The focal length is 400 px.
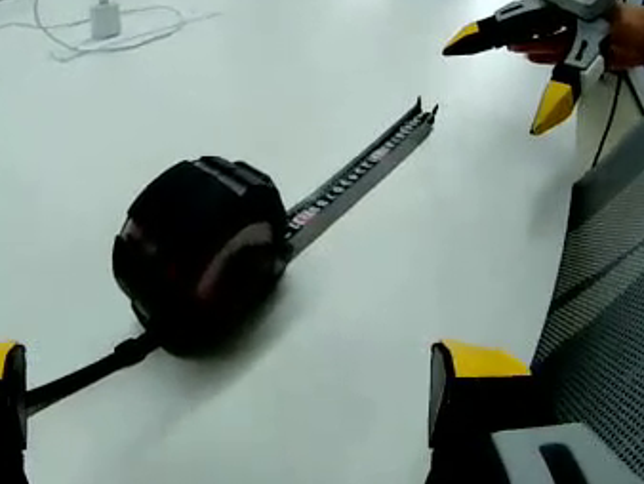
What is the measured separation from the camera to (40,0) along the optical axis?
0.635 m

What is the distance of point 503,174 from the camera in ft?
1.166

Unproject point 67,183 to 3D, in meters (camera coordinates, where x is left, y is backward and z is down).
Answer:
(0.194, -0.264, -0.039)

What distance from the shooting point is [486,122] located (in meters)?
0.428

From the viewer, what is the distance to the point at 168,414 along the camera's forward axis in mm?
172

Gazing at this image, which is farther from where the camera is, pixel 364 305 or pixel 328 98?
pixel 328 98

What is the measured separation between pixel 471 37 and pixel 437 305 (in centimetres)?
24.2

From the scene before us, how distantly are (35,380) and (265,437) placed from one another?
0.120m

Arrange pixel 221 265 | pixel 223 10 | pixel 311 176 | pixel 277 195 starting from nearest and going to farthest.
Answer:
pixel 221 265, pixel 277 195, pixel 311 176, pixel 223 10

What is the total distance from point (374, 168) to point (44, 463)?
291 mm

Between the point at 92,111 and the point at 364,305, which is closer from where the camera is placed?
the point at 364,305

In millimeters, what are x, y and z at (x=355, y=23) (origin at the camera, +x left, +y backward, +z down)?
(-72, -640, -378)

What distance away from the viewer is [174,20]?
0.552 m

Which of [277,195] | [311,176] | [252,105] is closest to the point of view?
[277,195]

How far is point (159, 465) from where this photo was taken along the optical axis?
6.07 inches

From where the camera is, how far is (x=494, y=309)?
248 mm

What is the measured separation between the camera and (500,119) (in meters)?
0.441

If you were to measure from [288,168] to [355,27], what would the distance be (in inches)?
17.14

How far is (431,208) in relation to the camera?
0.307 metres

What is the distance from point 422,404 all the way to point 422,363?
0.026 metres

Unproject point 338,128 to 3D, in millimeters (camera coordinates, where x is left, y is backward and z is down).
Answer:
(-17, -369, -105)

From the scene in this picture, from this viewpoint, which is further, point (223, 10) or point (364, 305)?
point (223, 10)

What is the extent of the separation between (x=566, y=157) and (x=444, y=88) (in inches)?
7.18
